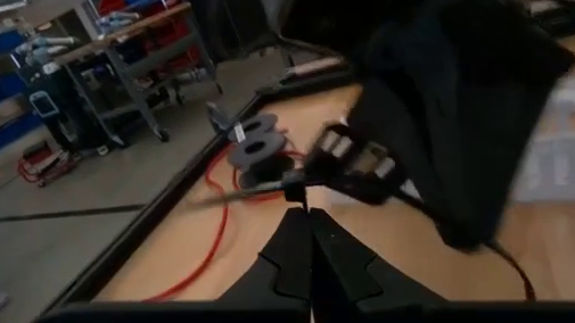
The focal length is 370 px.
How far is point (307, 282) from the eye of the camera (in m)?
0.07

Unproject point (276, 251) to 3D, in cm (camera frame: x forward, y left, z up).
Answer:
(7.7, 0.2, -1.9)

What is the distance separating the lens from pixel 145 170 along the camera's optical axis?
8.910 ft

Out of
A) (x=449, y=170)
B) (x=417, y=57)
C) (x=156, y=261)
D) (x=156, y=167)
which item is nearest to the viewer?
(x=449, y=170)

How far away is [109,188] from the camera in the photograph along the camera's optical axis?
2652mm

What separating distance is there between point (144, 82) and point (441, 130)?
3723 millimetres

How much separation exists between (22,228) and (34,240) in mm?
396

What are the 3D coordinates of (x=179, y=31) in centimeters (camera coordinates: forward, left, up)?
(367.5, 109.1, 131.1)

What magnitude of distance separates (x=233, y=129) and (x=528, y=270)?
0.36m

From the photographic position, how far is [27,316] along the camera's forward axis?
1619 millimetres

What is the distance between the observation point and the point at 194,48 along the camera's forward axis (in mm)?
3718

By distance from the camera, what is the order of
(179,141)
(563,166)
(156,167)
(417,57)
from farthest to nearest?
1. (179,141)
2. (156,167)
3. (563,166)
4. (417,57)

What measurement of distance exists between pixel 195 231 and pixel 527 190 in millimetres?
281

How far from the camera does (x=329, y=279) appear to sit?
7.8 cm

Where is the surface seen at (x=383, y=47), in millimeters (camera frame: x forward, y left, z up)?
(155, -40, 48)

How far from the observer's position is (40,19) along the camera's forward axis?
447.8 cm

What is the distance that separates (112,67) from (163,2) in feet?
4.06

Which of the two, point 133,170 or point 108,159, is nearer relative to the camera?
point 133,170

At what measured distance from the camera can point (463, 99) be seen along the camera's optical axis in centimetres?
11.4

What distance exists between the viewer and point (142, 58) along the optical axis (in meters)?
3.38

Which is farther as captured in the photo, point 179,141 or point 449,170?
point 179,141

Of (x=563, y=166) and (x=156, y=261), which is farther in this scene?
(x=156, y=261)

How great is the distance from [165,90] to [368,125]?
4.08 meters
